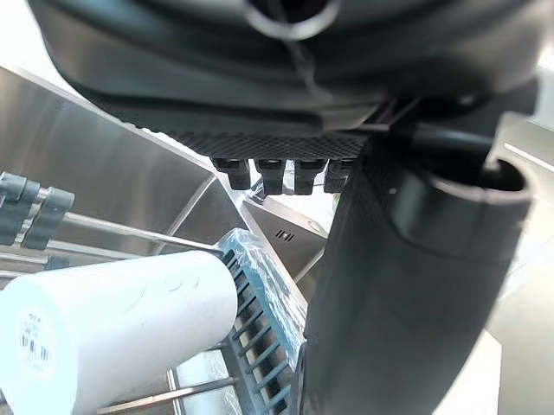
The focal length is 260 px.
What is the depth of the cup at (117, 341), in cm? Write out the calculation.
Real size ≈ 6.7 cm
Endpoints: (107, 263), (125, 395)
Size in the image = √((125 - 107)² + (395 - 263)²) = 133 px
Depth = focal length · real size / size in the image = 260 · 6.7 / 133 = 13.1 cm
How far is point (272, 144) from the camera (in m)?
0.071
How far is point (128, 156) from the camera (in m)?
0.338
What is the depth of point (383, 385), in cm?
6.0
